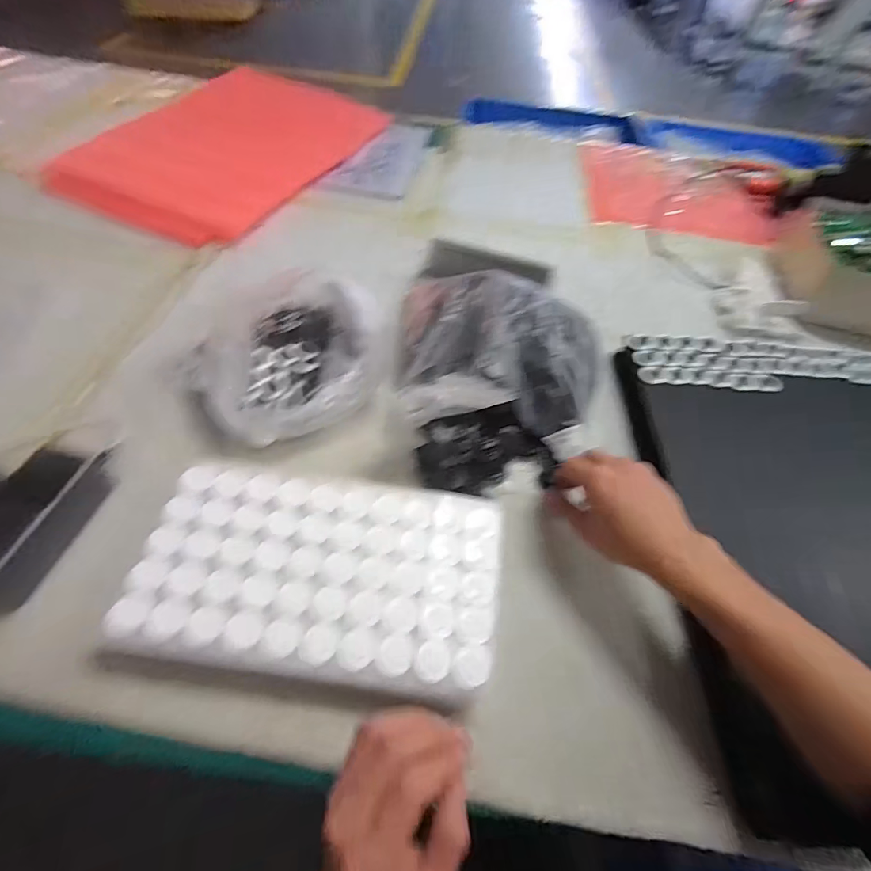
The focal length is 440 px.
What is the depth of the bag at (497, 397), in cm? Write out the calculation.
Opposite edges: (481, 270), (481, 497)
Real size ≈ 25.0 cm
Size in pixels = 497 − 270 = 227 px
Distance = focal length × real size ÷ size in pixels = 440 × 25.0 ÷ 227 = 48.5 cm
